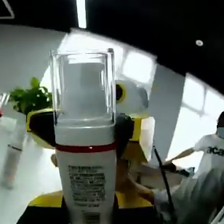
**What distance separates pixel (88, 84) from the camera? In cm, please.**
7.5

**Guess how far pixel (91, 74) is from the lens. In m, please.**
0.075

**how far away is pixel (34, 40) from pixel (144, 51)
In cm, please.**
216.8

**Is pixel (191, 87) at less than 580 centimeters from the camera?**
Yes.

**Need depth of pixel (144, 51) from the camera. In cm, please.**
285.5

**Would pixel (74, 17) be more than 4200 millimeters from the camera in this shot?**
No.

